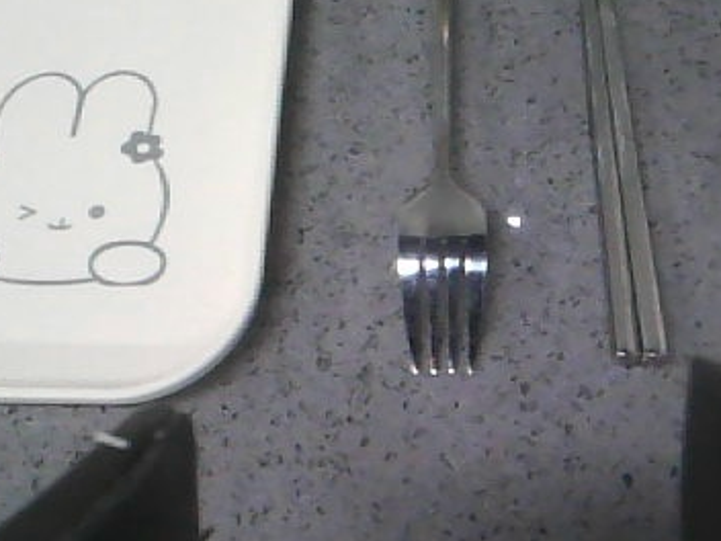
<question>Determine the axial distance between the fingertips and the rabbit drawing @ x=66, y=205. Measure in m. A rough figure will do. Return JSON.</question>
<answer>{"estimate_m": 0.17}</answer>
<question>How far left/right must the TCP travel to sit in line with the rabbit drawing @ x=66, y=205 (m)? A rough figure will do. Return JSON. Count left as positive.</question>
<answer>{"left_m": 0.11}</answer>
